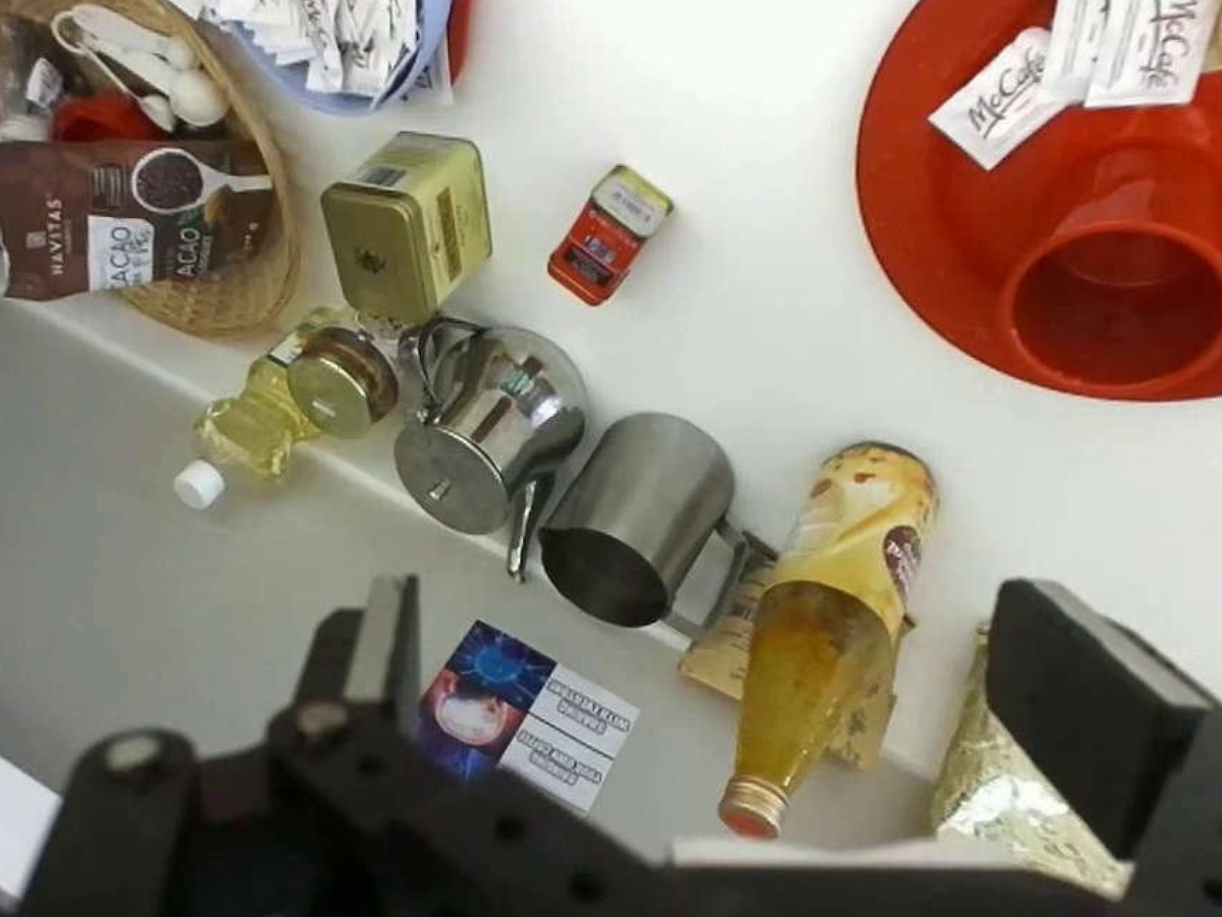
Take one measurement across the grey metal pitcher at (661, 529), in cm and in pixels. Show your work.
Physical size ≈ 15.3 cm
Endpoints: (601, 620), (718, 445)
Apparent size = √((718 − 601)² + (620 − 445)²) = 211 px
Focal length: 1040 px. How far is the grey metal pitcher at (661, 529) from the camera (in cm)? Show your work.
Depth = focal length × physical size ÷ apparent size = 1040 × 15.3 ÷ 211 = 75.4 cm
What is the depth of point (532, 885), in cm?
8.5
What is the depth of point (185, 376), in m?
0.870
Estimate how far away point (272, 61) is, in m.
0.661
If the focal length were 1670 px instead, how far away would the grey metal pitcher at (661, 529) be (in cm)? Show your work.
Depth = focal length × physical size ÷ apparent size = 1670 × 15.3 ÷ 211 = 121.1 cm
